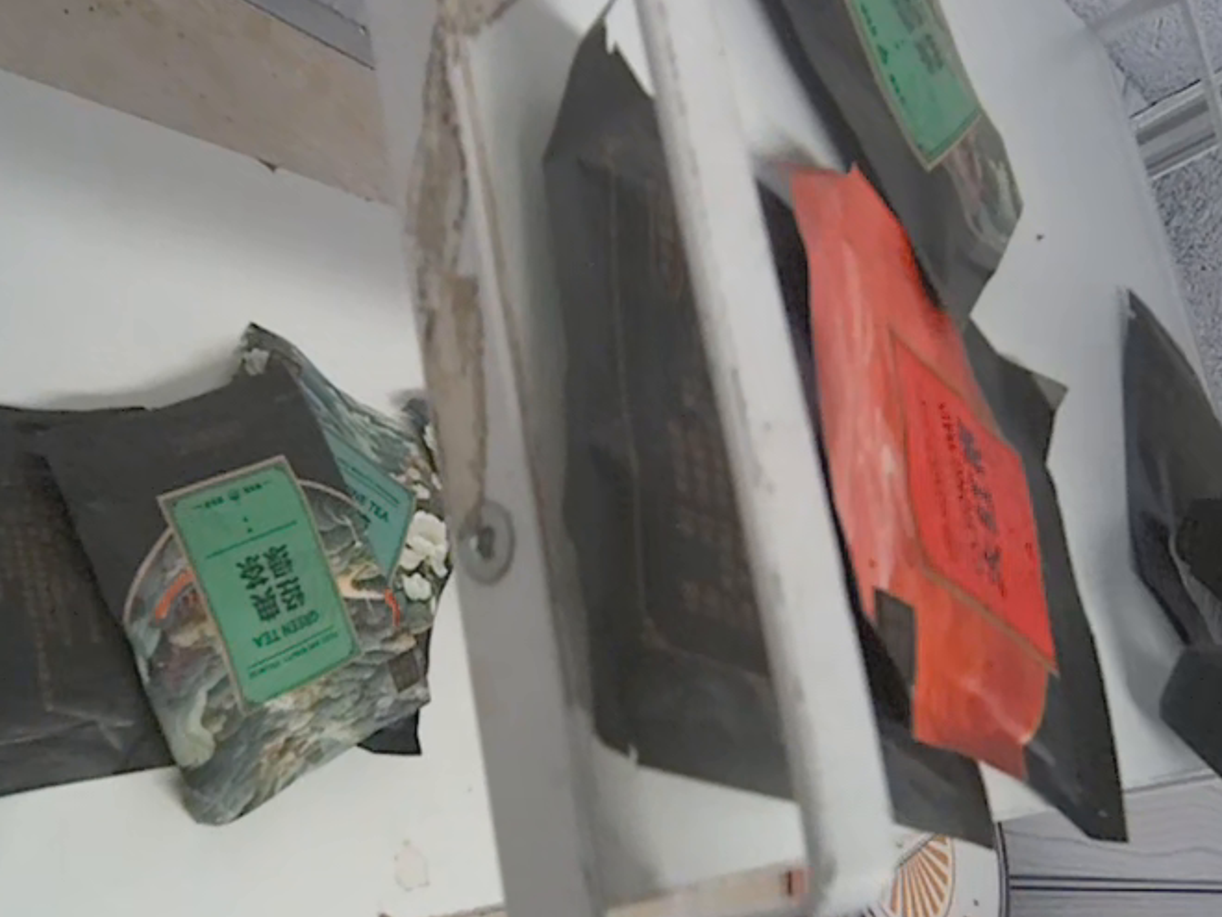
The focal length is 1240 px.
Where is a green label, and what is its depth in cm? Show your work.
Position in the image: (249, 528)
Edges: (224, 475), (310, 682)
Size in the image = √((310 − 224)² + (682 − 475)²) = 224 px
Actual size ≈ 4.9 cm
Distance = focal length × actual size ÷ size in the image = 1240 × 4.9 ÷ 224 = 27.1 cm
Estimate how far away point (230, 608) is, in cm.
28.1
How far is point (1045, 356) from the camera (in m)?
0.237
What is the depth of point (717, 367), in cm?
10.4
